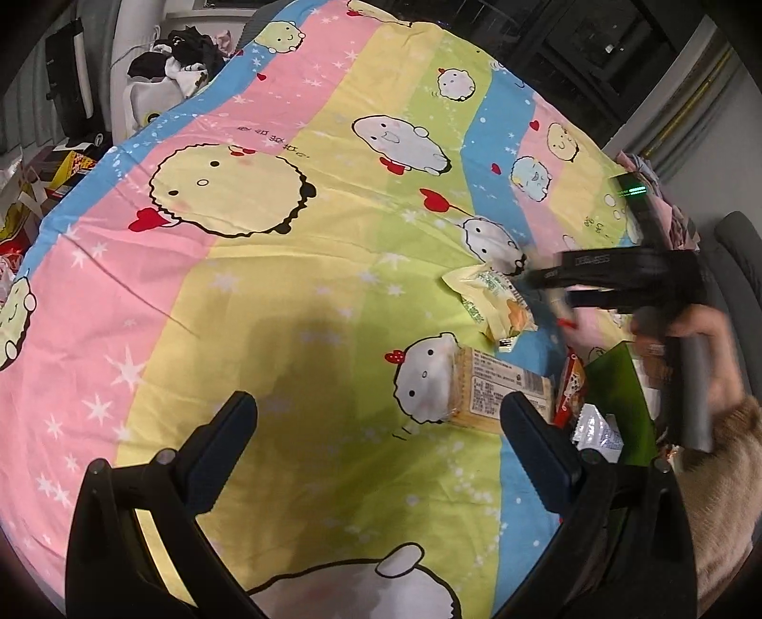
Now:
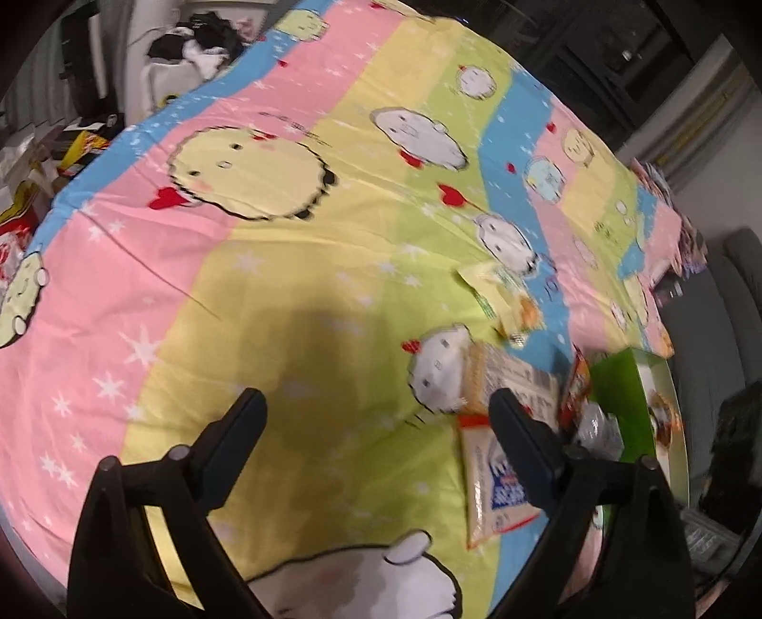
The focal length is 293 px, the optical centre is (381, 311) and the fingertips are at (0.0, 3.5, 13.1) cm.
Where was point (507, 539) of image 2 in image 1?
[507, 548]
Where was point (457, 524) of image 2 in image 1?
[451, 535]
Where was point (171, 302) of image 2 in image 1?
[153, 323]
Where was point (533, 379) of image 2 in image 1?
[525, 383]
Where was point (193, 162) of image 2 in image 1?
[172, 182]
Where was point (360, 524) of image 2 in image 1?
[350, 539]
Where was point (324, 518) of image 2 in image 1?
[314, 532]
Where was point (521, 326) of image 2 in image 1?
[509, 329]
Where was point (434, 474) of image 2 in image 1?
[423, 486]
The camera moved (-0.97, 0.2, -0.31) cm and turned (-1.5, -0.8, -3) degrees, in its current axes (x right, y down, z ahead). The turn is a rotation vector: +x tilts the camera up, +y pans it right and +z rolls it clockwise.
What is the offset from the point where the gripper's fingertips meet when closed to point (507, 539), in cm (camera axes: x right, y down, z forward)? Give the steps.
Match in image 1: (507, 548)
Lens distortion: too large to triangulate
Depth: about 14.5 cm
Right of the camera: about 9.0 cm
Down from the camera: about 16.2 cm
Offset = (right, down, depth) - fingertips = (9.0, 16.2, 14.5) - (0.0, 3.5, 13.1) = (9.0, 12.7, 1.4) cm
Is that point where the fingertips would close? no
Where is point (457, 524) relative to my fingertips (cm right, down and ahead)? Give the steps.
Match in image 1: (451, 535)
Lens distortion: too large to triangulate
Depth: about 14.2 cm
Right of the camera: about 4.7 cm
Down from the camera: about 13.3 cm
Offset = (right, down, depth) - fingertips = (4.7, 13.3, 14.2) - (0.0, 3.5, 13.1) = (4.7, 9.8, 1.1) cm
Is that point where the fingertips would close? no
